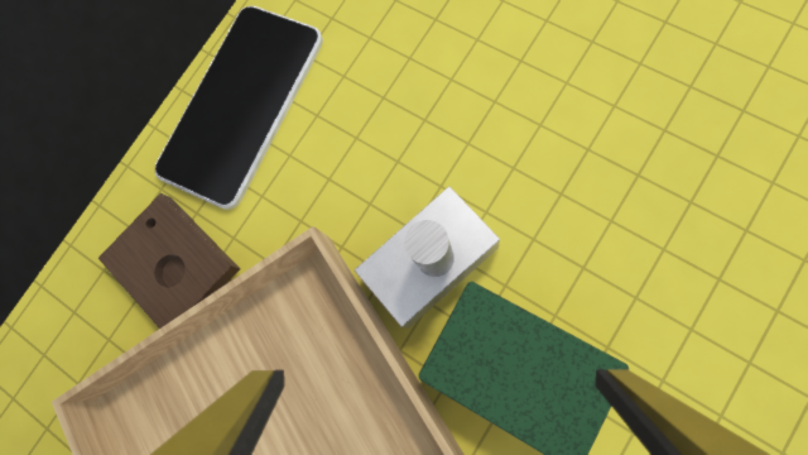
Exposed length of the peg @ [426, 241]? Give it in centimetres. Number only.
5.3
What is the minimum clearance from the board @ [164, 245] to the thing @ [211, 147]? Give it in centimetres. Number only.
0.9
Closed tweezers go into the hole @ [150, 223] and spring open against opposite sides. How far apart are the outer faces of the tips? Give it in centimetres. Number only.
0.8
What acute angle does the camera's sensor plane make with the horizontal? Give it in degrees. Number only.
15
